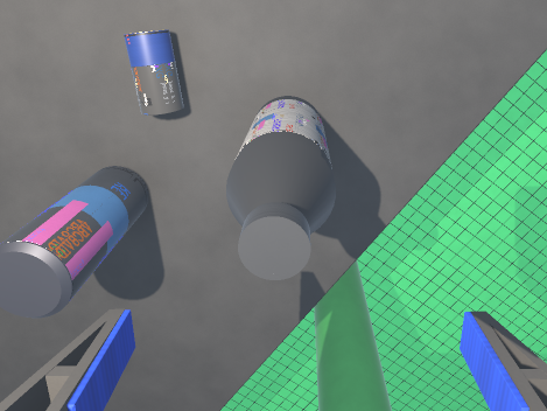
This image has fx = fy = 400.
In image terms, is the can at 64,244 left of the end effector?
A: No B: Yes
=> B
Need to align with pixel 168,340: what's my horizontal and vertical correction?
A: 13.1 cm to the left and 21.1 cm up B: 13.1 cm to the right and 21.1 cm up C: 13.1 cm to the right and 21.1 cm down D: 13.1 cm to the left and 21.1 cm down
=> D
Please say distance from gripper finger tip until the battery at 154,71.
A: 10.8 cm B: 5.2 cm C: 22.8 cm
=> C
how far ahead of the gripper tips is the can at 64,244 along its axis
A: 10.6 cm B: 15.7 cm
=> A
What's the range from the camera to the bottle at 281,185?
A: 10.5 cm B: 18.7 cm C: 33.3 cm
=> B
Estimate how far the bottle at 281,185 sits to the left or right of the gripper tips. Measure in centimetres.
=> 0.7 cm to the left.
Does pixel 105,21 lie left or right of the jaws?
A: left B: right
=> A
